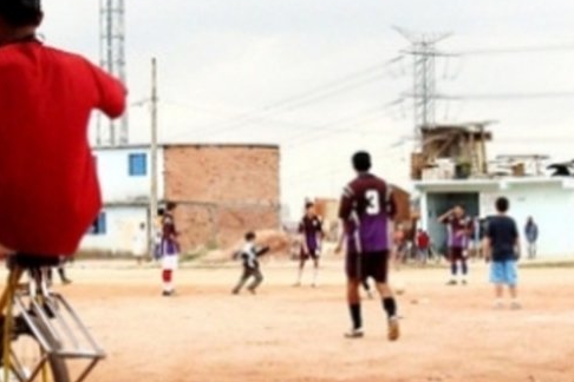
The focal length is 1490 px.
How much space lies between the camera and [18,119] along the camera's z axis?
5789 mm

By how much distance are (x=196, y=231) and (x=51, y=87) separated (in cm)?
7284

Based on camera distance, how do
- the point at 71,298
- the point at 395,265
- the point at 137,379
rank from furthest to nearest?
the point at 395,265
the point at 71,298
the point at 137,379

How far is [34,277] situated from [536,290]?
23027 millimetres

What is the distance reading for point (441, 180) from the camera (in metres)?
71.3

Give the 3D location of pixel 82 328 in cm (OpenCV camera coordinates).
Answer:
(-81, 54, 584)

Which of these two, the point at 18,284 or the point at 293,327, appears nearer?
the point at 18,284

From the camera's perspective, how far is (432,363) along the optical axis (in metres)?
12.8

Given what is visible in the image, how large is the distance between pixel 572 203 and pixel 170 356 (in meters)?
57.3

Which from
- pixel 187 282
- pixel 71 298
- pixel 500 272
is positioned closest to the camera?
pixel 500 272

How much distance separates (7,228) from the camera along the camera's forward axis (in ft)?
19.3

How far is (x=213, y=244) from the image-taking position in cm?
7780

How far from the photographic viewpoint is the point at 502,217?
23827 millimetres

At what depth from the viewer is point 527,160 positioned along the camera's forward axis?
7541 cm

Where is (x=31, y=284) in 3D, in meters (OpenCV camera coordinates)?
(-1.06, 0.39, 6.15)

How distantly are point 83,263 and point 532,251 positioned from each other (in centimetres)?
2076

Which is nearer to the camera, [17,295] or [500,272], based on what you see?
[17,295]

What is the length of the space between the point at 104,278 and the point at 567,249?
32728 mm

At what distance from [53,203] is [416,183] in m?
66.5

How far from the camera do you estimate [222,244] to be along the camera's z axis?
78.2m

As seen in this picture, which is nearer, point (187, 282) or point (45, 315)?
point (45, 315)

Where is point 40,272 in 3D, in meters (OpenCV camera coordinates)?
(-1.01, 0.34, 6.12)

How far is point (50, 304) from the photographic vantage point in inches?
241
